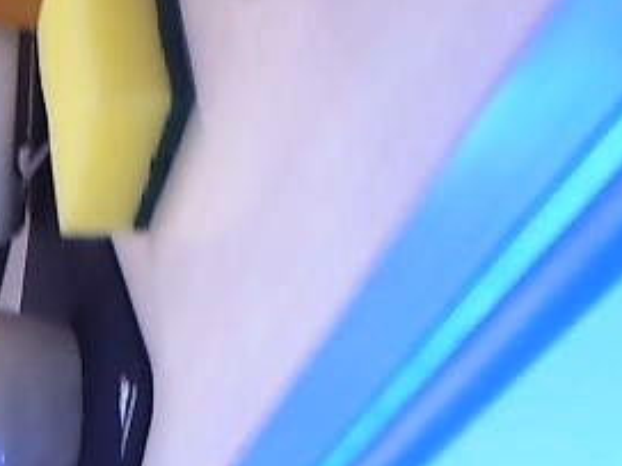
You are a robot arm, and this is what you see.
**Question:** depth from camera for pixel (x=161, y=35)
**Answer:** Close to 333 millimetres.

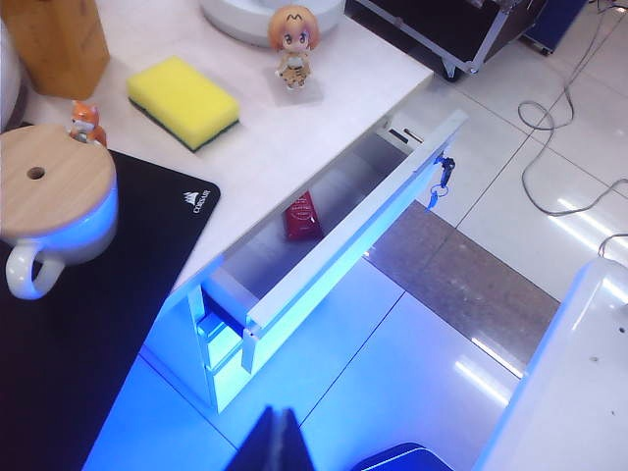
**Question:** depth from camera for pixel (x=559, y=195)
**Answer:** Close to 1604 millimetres.

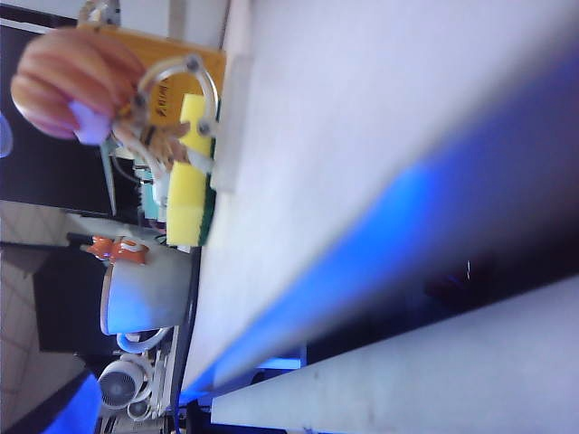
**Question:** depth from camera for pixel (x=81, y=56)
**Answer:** Close to 161 millimetres.

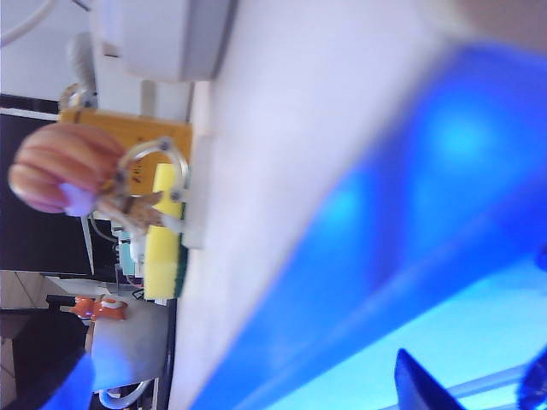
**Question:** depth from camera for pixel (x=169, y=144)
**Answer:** Close to 209 millimetres.

